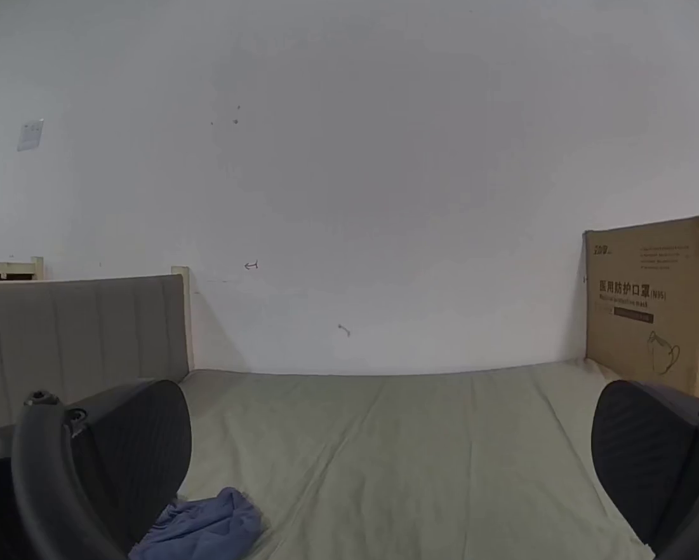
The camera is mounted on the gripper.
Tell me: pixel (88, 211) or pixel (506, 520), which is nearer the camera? Pixel (506, 520).
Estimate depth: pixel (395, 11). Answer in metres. Around 1.18 metres.
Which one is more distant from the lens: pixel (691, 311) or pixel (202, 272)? Pixel (202, 272).
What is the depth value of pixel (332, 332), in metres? Around 1.27 metres.
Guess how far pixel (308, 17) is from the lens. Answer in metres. Around 1.21 metres.
